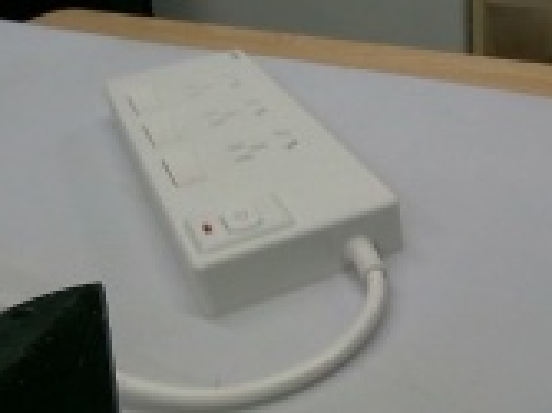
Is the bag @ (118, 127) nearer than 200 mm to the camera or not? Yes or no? No bag in view.
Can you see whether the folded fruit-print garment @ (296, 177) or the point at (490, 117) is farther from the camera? Can't see any folded fruit-print garment.
Tell me the distance from the viewpoint to the point at (223, 256). (Unit: millimeters) Number only. 271
Tell me how far into the scene the white power strip @ (242, 173) sits, measured from the camera. (Unit: millimeters) Number only. 321
